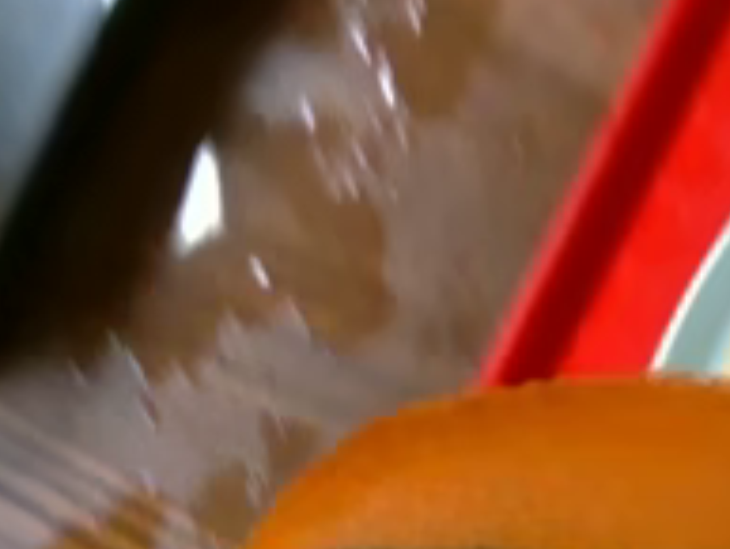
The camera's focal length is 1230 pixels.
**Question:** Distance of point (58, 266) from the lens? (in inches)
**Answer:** Maybe 10.6 inches.

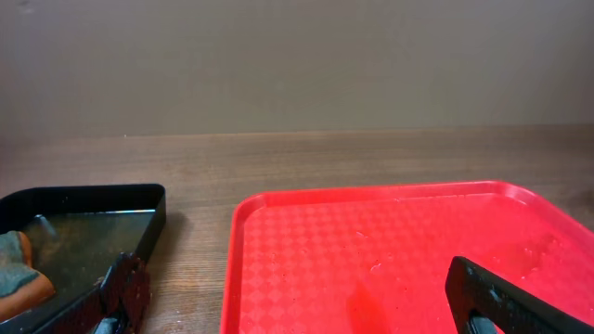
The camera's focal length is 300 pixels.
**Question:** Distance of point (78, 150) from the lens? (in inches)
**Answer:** Maybe 21.3 inches.

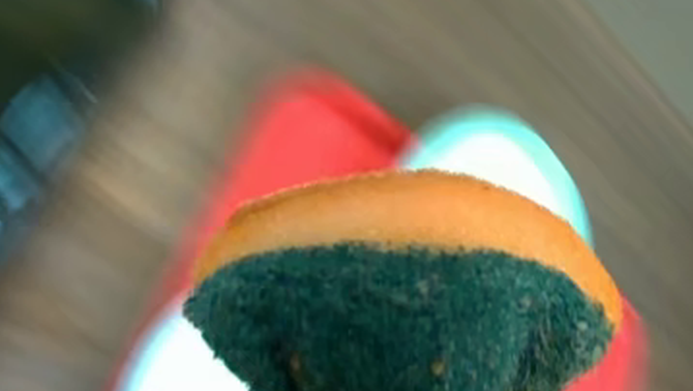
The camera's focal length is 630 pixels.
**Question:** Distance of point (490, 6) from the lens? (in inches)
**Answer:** Maybe 20.5 inches.

